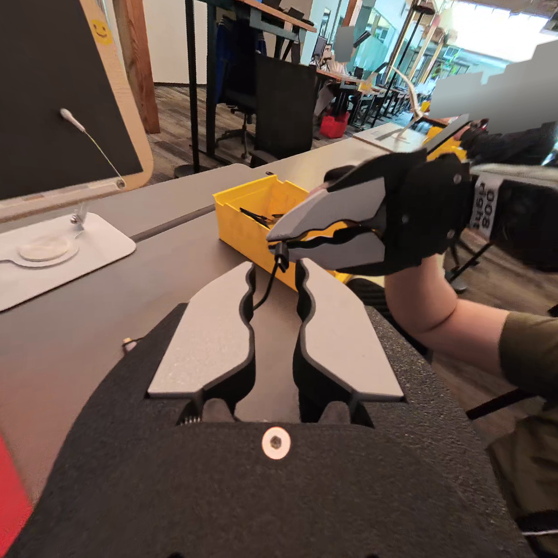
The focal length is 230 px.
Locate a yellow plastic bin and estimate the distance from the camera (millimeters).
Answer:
(241,225), 452 millimeters

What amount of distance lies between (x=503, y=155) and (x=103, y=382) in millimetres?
2266

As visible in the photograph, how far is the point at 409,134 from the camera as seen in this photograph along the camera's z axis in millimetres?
2154

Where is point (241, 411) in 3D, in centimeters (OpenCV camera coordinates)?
(-4.8, 17.0, 29.9)

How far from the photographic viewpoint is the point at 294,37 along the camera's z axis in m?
2.25

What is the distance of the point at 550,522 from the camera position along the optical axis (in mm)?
243

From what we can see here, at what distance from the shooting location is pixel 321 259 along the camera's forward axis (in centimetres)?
18.4

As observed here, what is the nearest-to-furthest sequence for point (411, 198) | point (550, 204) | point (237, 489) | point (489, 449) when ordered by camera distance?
1. point (237, 489)
2. point (550, 204)
3. point (411, 198)
4. point (489, 449)

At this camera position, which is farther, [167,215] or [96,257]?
[167,215]

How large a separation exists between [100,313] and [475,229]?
17.67 inches

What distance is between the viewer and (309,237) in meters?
0.59

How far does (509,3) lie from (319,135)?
3965mm

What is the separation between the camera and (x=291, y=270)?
0.44 meters

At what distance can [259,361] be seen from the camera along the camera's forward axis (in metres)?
0.35

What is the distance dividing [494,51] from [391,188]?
730.9 cm

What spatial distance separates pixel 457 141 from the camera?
5.606 ft

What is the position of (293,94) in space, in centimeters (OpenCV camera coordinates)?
(8.4, -105.3, 133.9)

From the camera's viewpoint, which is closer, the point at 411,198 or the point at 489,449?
the point at 411,198
